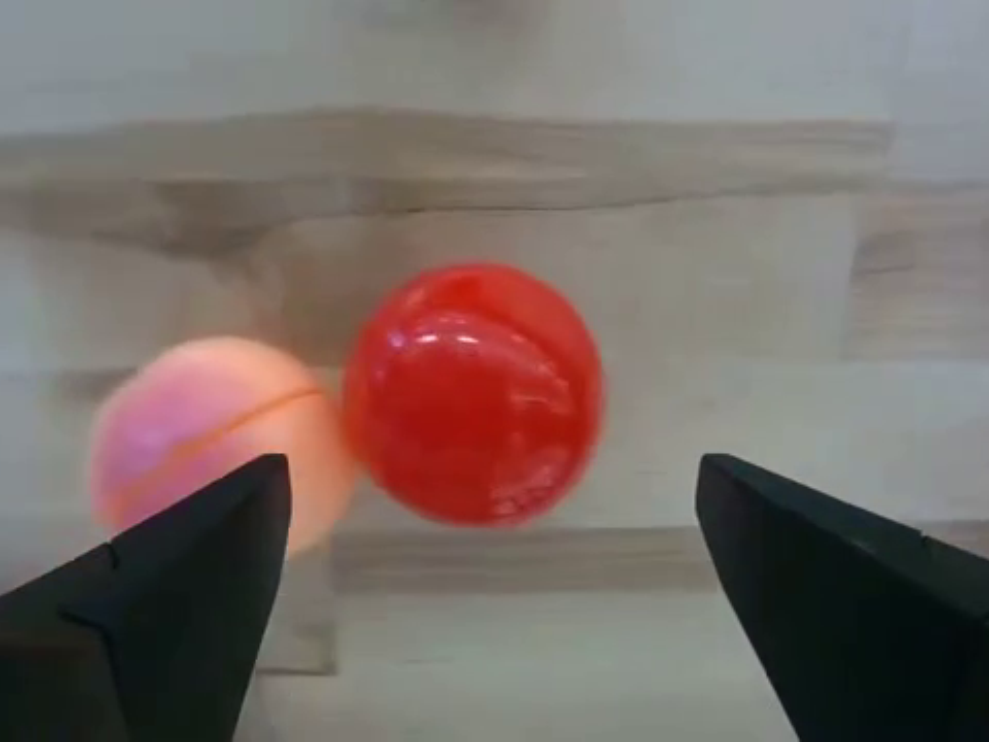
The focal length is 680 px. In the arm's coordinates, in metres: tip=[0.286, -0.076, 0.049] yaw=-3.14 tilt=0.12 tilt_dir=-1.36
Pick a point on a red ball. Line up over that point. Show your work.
Red ball: pixel (470, 392)
Where the gripper would land: (508, 446)
Gap right in the picture ~ -0.008 m
Gap up in the picture ~ 0.010 m
Picture right, in the arm's axes = (cos(yaw), sin(yaw)) = (cos(-3.14), sin(-3.14)) = (-1.000, -0.002)
Picture up, in the arm's axes = (-sin(yaw), cos(yaw)) = (0.002, -1.000)
Move = gap right * picture right + gap up * picture up = -0.008 * (-1.000, -0.002) + 0.010 * (0.002, -1.000) = (0.008, -0.010) m
Goal = tip + move = (0.286, -0.076) + (0.008, -0.010) = (0.294, -0.086) m
Distance to move = sqrt(0.008**2 + (-0.010)**2) = 0.013 m
Lined up before the move (within 0.02 m)? 0.013 < 0.02, so yes
